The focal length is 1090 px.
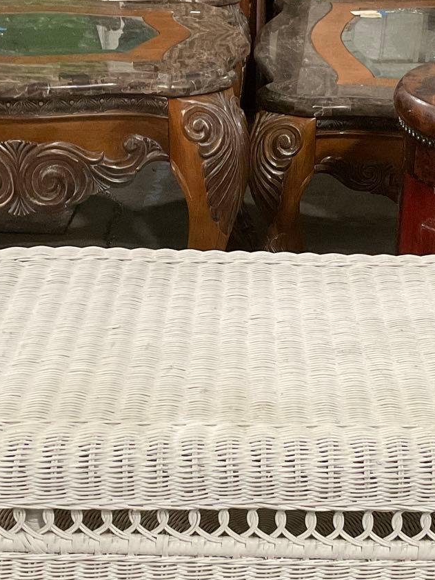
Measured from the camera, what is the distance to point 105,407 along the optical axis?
114 cm

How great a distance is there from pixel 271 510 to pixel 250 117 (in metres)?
2.37

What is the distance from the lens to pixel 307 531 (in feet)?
3.67

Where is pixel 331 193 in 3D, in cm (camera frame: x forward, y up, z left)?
(333, 29, -35)

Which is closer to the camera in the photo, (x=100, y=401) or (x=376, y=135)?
(x=100, y=401)

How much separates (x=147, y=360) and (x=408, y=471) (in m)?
0.35

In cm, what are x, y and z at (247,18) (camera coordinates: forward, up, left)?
(267, 65, -7)

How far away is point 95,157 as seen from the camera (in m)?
1.99

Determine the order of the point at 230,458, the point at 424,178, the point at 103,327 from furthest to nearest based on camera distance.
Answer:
the point at 424,178
the point at 103,327
the point at 230,458

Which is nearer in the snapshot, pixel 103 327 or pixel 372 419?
pixel 372 419

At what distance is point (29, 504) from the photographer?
3.61 ft

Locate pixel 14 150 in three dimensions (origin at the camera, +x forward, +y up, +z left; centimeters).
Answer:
(198, 24, 36)

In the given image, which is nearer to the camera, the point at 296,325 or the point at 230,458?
the point at 230,458

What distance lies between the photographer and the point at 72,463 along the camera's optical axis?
108 cm

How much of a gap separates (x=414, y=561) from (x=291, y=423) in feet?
0.65

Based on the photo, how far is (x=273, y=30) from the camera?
257 centimetres

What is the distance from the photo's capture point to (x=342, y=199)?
10.7 feet

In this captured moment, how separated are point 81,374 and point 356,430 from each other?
0.32 m

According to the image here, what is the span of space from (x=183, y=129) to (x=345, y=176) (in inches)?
16.1

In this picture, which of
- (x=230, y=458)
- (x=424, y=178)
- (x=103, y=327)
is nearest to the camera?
(x=230, y=458)

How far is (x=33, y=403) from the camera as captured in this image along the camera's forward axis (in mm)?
1156

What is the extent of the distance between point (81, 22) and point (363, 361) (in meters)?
1.37

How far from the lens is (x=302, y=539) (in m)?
1.12
